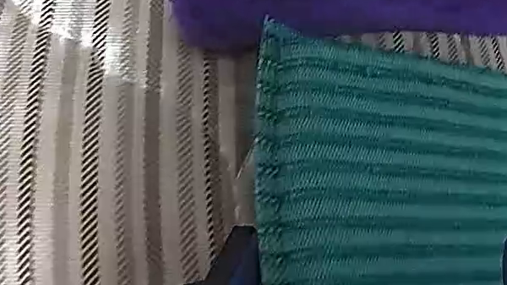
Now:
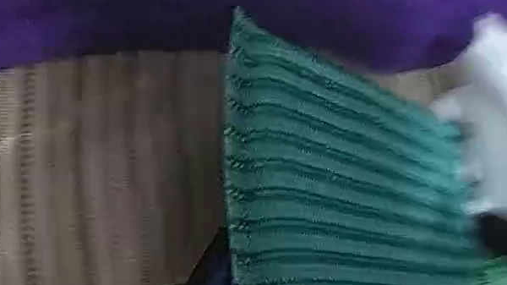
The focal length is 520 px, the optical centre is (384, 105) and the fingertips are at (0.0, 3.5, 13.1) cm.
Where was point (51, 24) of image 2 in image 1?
[342, 0]
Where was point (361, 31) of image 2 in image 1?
out of view
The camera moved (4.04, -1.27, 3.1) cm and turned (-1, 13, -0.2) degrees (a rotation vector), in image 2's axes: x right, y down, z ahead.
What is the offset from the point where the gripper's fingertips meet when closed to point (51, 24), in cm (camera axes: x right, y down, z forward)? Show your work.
In image 1: (342, 0)
Lens distortion: too large to triangulate
Depth ≈ 11.3 cm
Right of the camera ≈ -8.6 cm
Down from the camera ≈ -2.1 cm
Offset = (right, down, depth) − fingertips = (-8.6, -2.1, 11.3) − (0.0, 3.5, 13.1) = (-8.6, -5.6, -1.8) cm
Between the fingers? no
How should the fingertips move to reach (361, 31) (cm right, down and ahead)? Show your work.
In image 1: out of view, so can't triangulate
Depth ≈ 18.7 cm
Right of the camera = (x − centre x) × depth / focal length = (361 − 384) × 18.7 / 520 = -0.8 cm
Down from the camera = (y − centre y) × depth / focal length = (31 − 105) × 18.7 / 520 = -2.7 cm
Offset = (right, down, depth) − fingertips = (-0.8, -2.7, 18.7) − (0.0, 3.5, 13.1) = (-0.8, -6.2, 5.6) cm
Between the fingers? no
